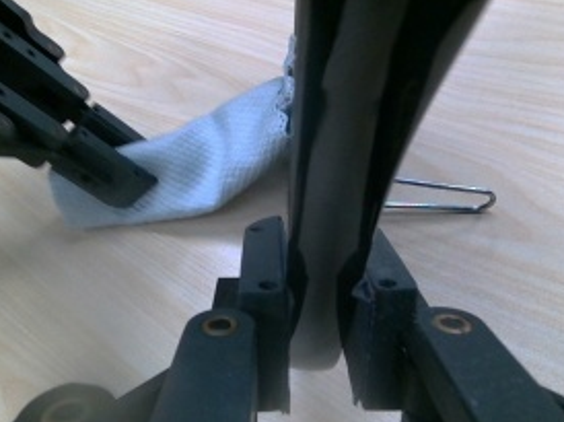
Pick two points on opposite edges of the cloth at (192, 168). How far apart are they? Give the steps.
Real span ≈ 4.0 cm
Endpoints: (174, 131), (213, 211)
Span in pixels = √((213 − 174)² + (211 − 131)²) = 89 px
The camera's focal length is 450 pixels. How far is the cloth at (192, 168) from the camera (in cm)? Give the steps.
Depth = focal length × real span / span in pixels = 450 × 4.0 / 89 = 20.2 cm
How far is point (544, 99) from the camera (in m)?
0.217
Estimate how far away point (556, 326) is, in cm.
15.5
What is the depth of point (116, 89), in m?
0.293
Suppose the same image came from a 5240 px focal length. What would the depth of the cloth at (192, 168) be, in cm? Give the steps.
Depth = focal length × real span / span in pixels = 5240 × 4.0 / 89 = 235.5 cm
